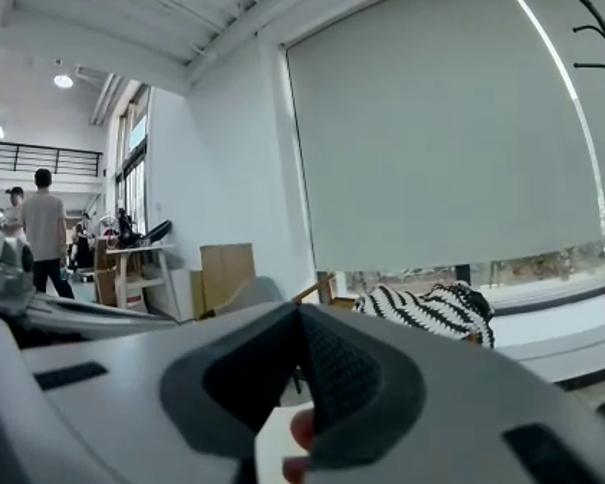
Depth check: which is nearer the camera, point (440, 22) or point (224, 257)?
point (440, 22)
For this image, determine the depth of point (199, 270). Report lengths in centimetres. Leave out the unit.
197
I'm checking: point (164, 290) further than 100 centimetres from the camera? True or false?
True.
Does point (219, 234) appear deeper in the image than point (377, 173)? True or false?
True.
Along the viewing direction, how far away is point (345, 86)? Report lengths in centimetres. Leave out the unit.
118
